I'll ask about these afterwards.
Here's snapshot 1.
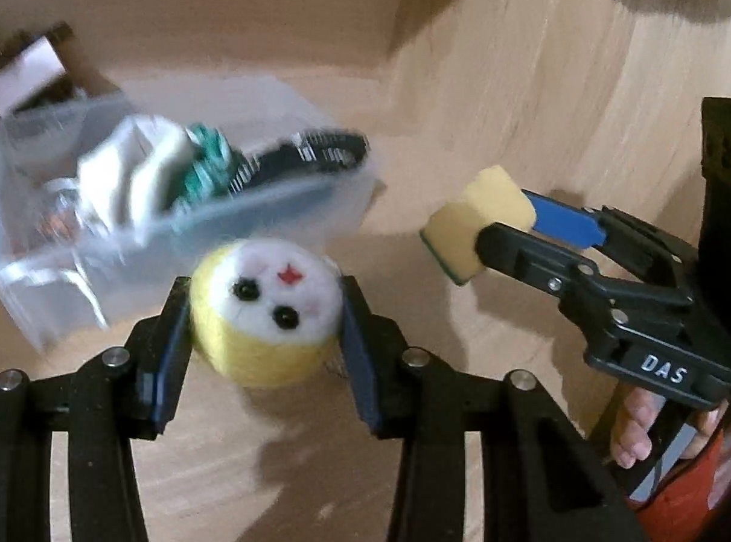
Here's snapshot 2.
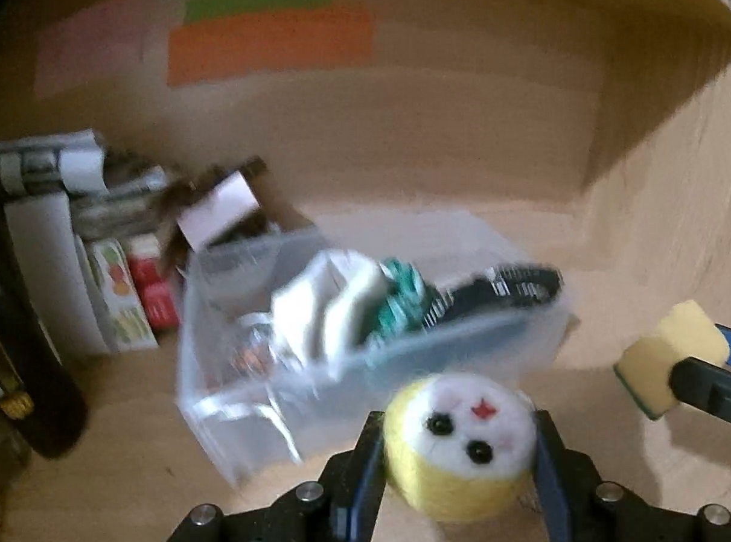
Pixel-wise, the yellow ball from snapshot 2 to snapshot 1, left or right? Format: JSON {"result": "left"}
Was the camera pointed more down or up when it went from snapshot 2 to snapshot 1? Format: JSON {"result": "down"}
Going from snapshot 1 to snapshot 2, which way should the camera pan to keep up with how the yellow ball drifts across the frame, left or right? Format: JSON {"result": "right"}
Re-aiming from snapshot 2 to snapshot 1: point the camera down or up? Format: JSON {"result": "down"}
